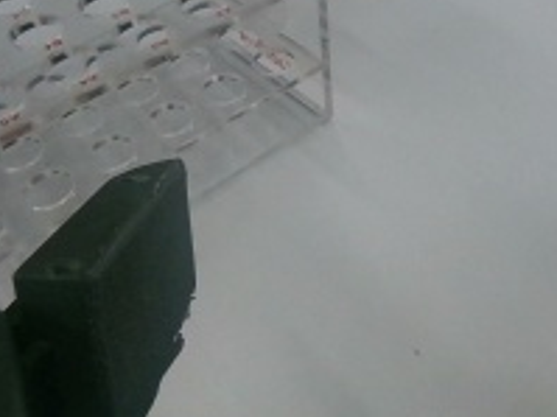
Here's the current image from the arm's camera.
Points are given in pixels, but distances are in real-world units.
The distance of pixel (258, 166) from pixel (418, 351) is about 101 millimeters.
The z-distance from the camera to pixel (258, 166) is 250 millimeters.
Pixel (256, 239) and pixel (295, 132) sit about 56 millimeters from each other.
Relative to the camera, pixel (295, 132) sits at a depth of 259 millimeters.
